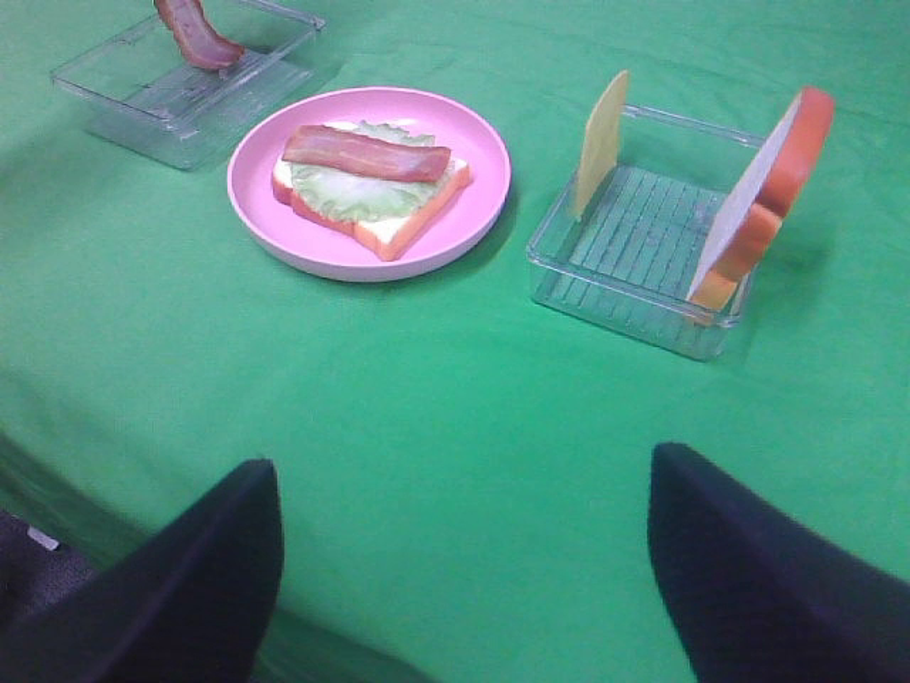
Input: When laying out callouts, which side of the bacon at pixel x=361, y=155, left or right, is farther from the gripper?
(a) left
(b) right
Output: (a)
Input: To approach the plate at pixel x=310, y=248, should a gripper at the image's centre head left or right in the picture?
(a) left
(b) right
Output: (a)
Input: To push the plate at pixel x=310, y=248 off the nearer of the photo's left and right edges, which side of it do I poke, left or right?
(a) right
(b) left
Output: (a)
